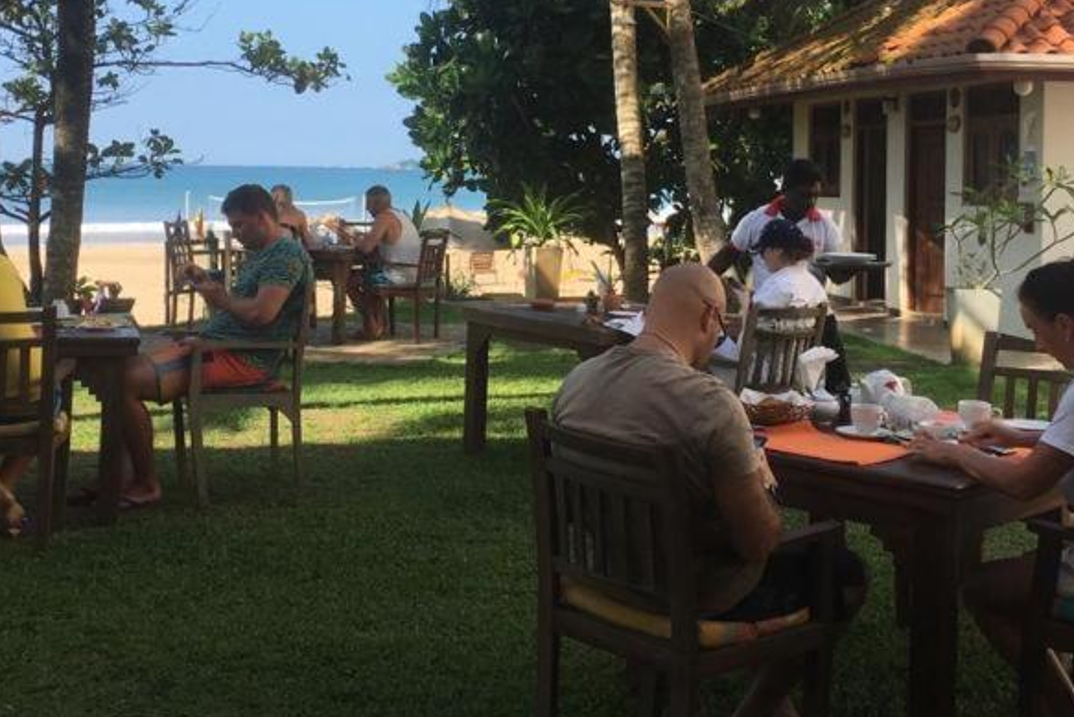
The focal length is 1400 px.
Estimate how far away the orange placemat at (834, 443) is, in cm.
383.2
